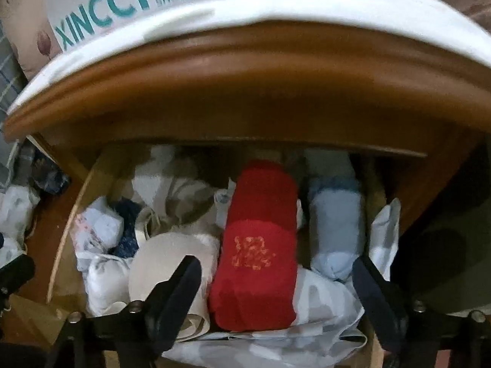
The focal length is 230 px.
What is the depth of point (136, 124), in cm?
14.5
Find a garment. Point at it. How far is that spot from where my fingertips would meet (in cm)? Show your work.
Where the fingertips would meet: at (278, 261), depth: about 12.9 cm
Garment: at (253, 285), depth: about 14.5 cm
Forward = object depth - fingertip depth = 14.5 - 12.9 = 1.6 cm
Right of the fingertips: about -1.6 cm
Down from the fingertips: about 2.1 cm
Straight-line distance = sqrt(forward^2 + right^2 + down^2) = sqrt(1.6^2 + (-1.6)^2 + 2.1^2) = 3.1 cm
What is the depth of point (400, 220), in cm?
20.8
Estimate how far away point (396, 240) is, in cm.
17.1
